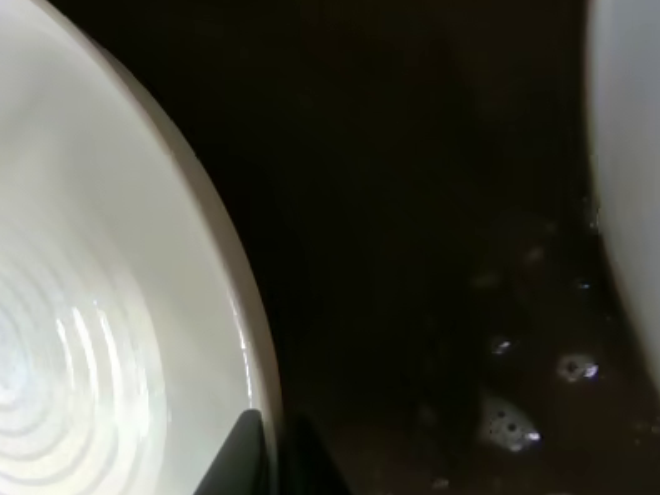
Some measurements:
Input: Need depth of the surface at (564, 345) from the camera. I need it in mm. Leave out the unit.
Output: 92
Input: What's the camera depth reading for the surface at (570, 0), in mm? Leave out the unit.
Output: 84
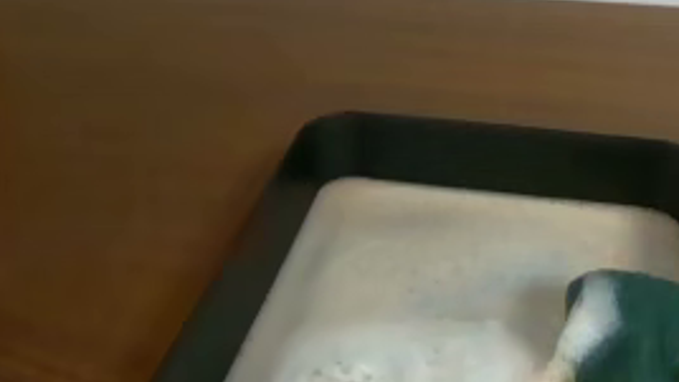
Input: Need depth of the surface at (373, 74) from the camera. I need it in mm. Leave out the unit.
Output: 521
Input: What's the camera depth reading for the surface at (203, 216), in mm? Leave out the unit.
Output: 412
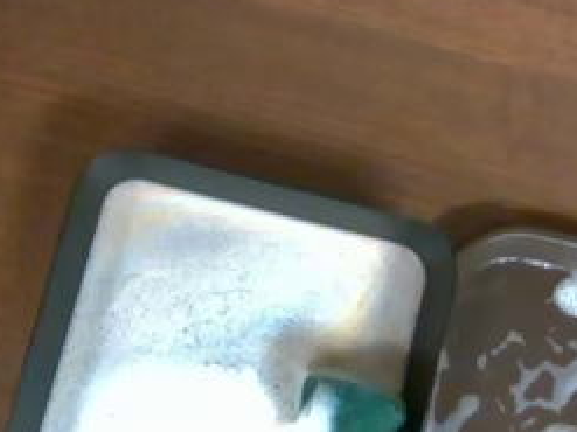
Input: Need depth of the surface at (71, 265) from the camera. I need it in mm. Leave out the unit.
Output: 388
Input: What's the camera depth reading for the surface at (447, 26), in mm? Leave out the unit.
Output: 434
